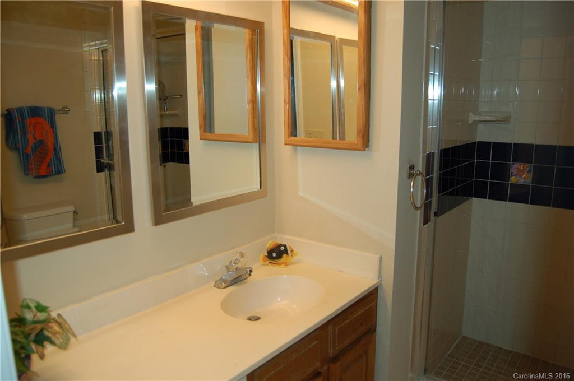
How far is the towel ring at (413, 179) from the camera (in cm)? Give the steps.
Edges: (413, 164), (415, 210)
Physical size ≈ 19.2 cm
Size in pixels = √((415 − 413)² + (210 − 164)²) = 46 px
Focal length ≈ 430 px
Distance = focal length × physical size / size in pixels = 430 × 19.2 / 46 = 179.5 cm
